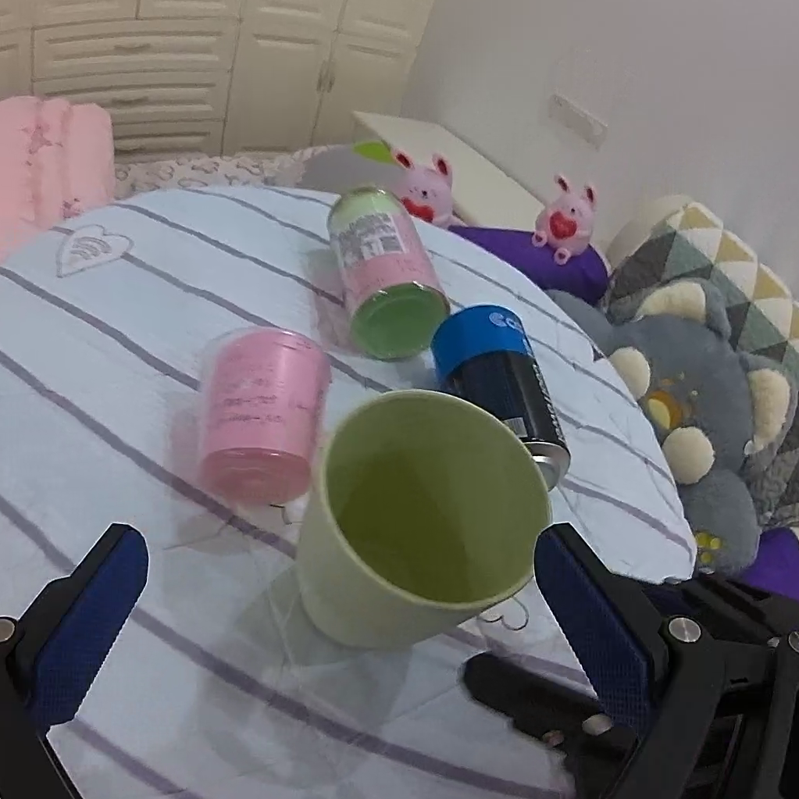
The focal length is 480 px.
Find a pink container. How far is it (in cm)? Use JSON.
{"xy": [263, 383], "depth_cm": 21.7}
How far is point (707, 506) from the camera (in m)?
0.578
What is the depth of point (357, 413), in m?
0.155
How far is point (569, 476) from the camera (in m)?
0.292
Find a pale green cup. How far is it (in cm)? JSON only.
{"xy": [428, 510], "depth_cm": 19.8}
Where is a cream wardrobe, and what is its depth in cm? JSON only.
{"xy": [224, 12], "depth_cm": 135.4}
